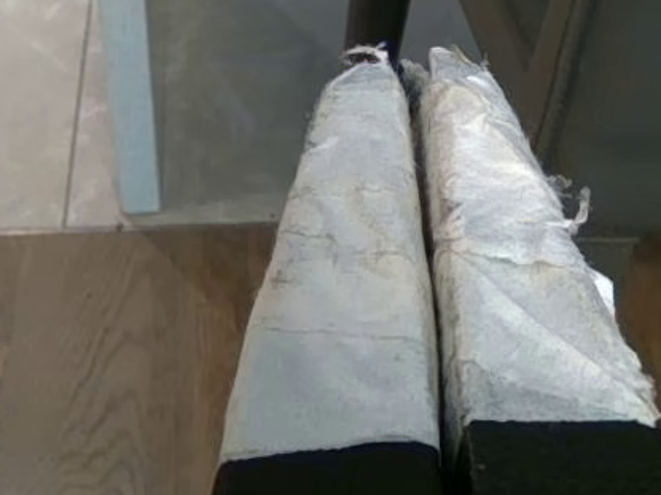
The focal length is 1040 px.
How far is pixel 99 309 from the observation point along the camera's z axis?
98.8 cm

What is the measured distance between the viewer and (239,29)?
4.240 ft

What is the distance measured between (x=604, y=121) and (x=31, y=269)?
2.570ft

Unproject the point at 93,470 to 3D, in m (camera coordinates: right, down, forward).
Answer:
(-0.198, 0.184, 0.879)

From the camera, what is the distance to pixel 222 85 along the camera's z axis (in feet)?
4.015

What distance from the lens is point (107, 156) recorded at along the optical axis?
1112 millimetres

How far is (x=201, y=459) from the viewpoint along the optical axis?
90.8cm

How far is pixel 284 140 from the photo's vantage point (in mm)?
1177

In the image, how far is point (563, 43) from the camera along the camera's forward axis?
308 millimetres

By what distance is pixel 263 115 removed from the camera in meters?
1.198

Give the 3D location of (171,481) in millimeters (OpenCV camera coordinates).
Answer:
(-133, 193, 881)

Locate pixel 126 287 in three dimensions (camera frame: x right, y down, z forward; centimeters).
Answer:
(-19.8, 3.7, 100.9)

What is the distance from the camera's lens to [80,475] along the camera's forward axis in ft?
2.875
